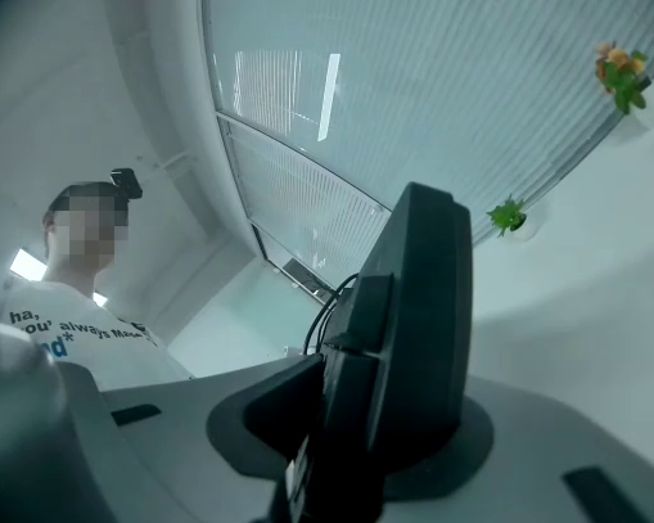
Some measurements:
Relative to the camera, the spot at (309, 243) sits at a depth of 1.41 m.
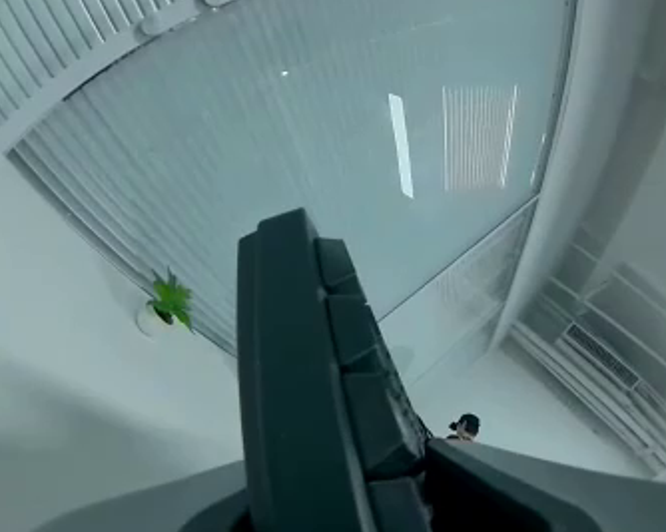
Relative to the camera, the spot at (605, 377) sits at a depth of 2.06 m.
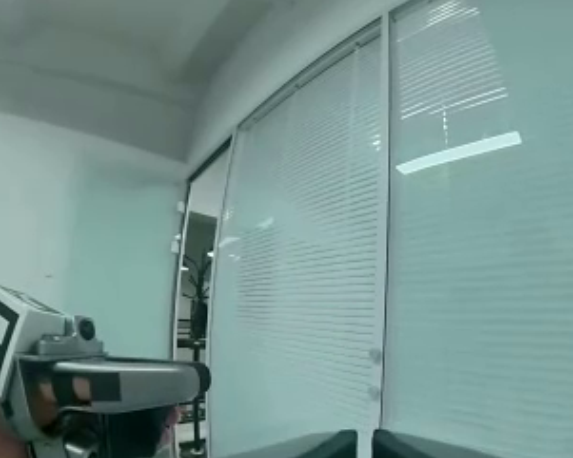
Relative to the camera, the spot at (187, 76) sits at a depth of 2.80 m.
